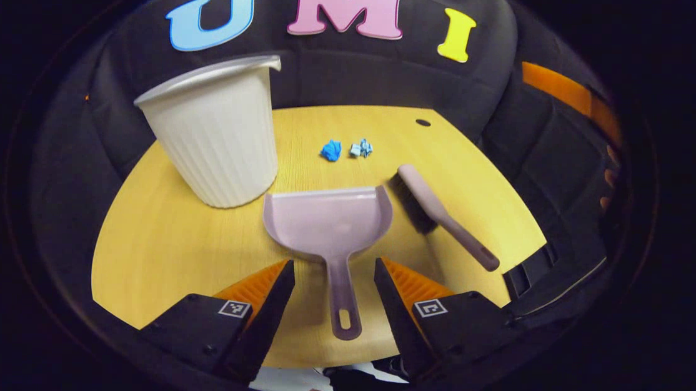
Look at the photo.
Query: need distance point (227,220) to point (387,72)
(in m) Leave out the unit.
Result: 0.670
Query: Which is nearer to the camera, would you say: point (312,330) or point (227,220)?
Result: point (312,330)
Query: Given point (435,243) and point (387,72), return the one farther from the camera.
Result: point (387,72)
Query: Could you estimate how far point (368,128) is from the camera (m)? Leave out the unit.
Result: 0.548
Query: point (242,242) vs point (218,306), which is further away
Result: point (242,242)
